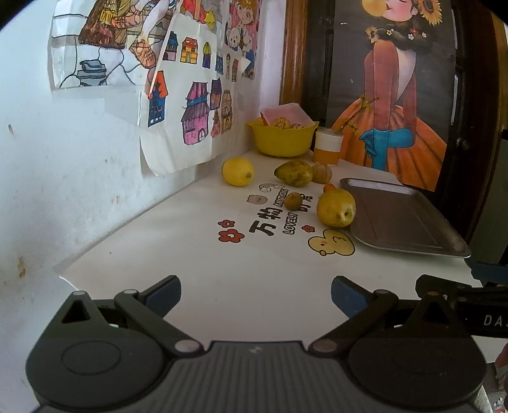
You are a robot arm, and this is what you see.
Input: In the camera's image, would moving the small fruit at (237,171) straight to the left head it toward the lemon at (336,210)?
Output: no
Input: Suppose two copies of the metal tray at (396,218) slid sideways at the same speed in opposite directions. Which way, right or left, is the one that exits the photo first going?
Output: right
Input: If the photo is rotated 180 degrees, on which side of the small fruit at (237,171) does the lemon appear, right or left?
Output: left
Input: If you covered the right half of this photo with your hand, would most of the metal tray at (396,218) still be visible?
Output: no
